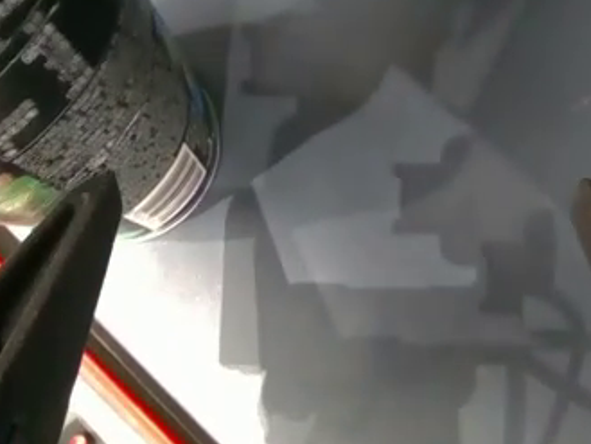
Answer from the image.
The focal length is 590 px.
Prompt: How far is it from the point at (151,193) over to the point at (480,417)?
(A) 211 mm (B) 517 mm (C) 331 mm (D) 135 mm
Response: D

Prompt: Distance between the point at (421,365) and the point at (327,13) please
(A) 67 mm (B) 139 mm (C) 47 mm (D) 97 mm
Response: B

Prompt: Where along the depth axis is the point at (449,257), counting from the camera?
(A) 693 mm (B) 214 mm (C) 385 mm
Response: B

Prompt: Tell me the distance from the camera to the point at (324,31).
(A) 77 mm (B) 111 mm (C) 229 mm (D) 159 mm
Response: C

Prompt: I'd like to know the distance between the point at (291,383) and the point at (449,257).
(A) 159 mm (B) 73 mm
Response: B

